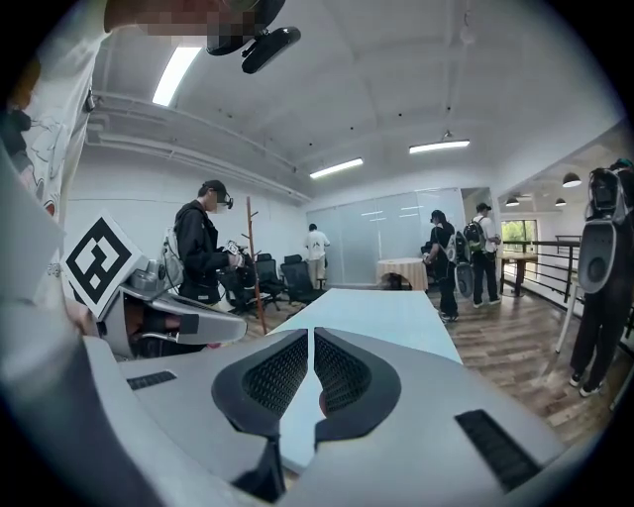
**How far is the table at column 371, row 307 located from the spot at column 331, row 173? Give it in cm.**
421.7

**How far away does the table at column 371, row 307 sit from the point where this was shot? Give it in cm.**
87.2

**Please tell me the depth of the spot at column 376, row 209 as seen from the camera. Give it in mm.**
3632

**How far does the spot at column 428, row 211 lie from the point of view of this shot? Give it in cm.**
303.8

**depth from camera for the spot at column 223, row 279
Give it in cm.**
215.3

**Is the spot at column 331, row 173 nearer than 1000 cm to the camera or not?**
Yes

